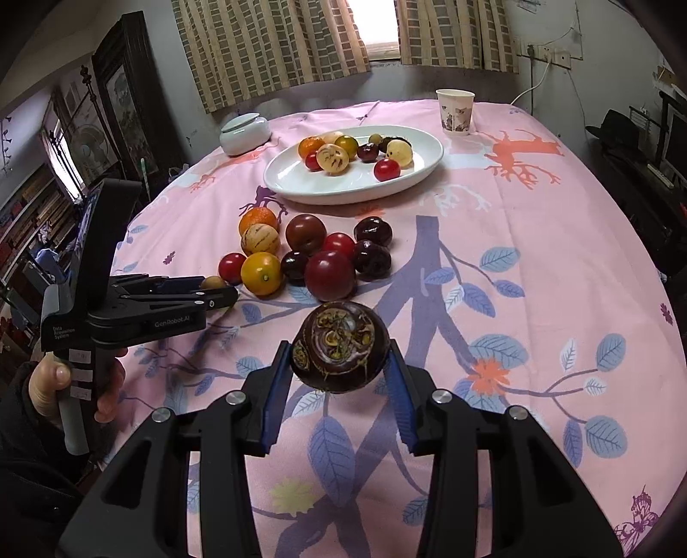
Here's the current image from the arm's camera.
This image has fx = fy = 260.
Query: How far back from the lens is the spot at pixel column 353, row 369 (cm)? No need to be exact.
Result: 10 cm
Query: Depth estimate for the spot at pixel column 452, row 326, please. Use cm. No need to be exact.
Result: 17 cm
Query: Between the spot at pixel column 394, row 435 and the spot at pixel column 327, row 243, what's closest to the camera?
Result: The spot at pixel column 394, row 435
